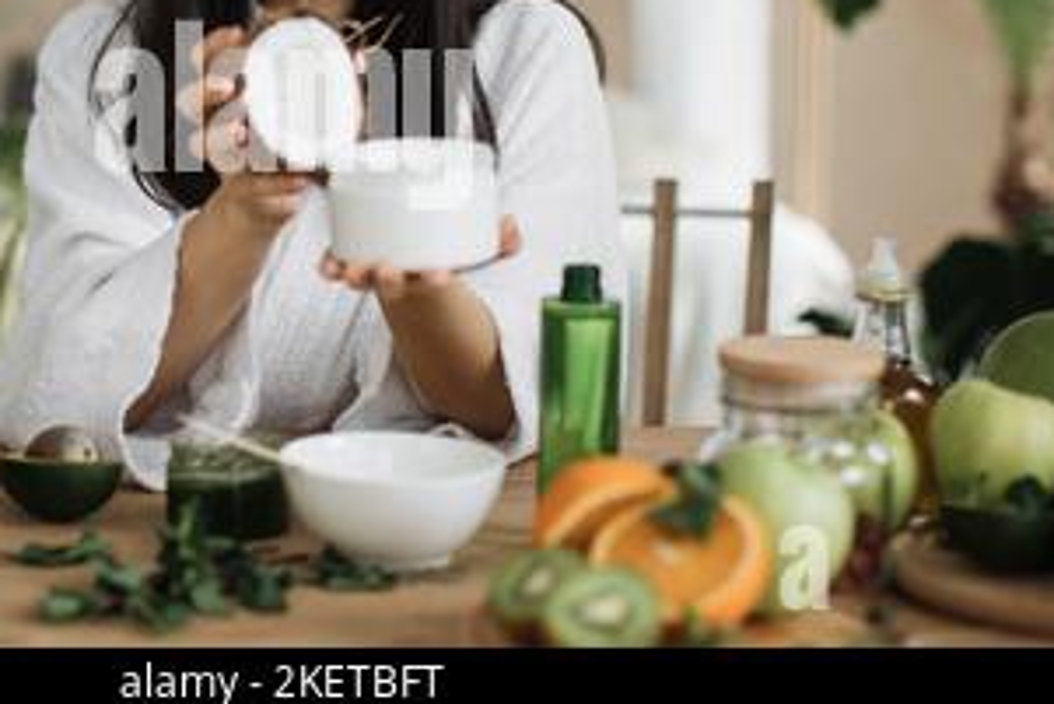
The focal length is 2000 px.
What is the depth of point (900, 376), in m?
1.424
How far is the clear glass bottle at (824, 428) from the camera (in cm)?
122.2
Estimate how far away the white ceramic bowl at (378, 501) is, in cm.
127.5
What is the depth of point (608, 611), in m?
1.077
